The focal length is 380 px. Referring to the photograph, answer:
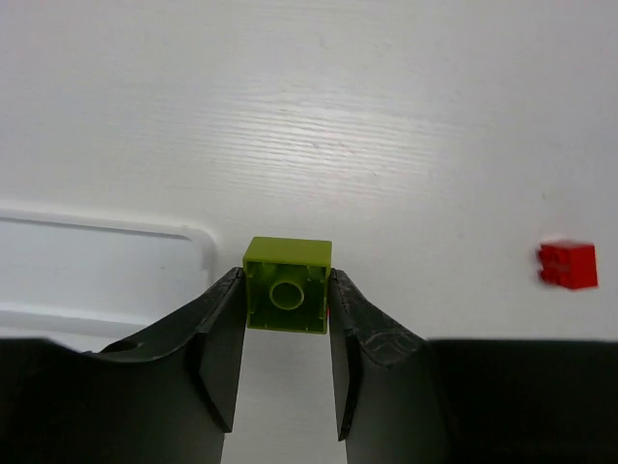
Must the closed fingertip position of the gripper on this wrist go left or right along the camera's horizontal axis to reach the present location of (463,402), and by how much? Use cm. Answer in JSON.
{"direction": "right", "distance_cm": 2.0}

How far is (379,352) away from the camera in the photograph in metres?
0.069

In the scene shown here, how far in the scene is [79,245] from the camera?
28.8 centimetres

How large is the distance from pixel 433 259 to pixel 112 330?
0.256 m

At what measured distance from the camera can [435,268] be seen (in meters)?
0.296

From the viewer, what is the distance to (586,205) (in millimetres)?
293

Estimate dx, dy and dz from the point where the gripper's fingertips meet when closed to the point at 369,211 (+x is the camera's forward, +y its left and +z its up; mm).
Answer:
(142, -57, 36)

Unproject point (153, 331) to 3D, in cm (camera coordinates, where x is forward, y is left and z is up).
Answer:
(8.6, 3.4, -2.2)

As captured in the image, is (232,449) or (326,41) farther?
(232,449)

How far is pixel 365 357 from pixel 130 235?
0.264m

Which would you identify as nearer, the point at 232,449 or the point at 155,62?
the point at 155,62

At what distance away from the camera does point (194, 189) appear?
0.288m

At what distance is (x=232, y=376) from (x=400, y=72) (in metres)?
0.254

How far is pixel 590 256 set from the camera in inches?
10.43

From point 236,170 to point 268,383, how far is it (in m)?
0.169

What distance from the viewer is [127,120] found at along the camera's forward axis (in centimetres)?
28.3

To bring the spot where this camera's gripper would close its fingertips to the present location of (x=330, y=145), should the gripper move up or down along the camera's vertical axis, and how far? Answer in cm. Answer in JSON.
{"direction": "up", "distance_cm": 8.5}

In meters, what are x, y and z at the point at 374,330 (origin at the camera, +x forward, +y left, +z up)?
(0.086, -0.016, -0.021)

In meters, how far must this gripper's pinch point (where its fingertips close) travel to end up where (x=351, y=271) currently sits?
0.152

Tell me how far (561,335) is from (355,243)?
0.601 feet

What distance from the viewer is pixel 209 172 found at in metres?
0.287

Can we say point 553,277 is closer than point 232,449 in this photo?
Yes

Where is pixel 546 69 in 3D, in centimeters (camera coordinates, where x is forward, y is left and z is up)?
(28.4, -18.5, 12.6)

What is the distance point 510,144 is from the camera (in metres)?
0.288
